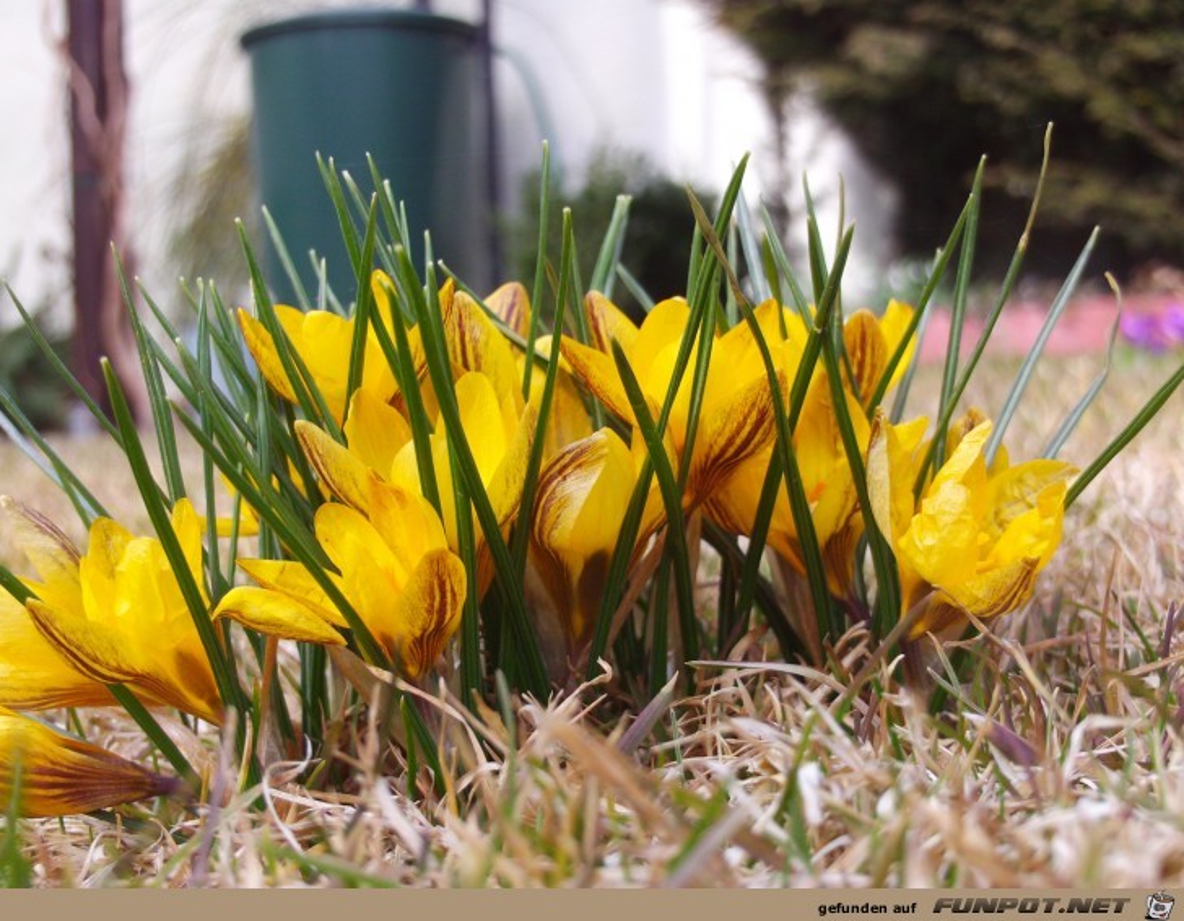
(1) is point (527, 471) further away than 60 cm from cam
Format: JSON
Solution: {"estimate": false}
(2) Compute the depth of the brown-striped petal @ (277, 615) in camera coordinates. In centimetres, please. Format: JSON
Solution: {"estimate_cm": 37.5}
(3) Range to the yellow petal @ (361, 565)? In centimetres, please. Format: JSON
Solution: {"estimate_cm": 37.7}
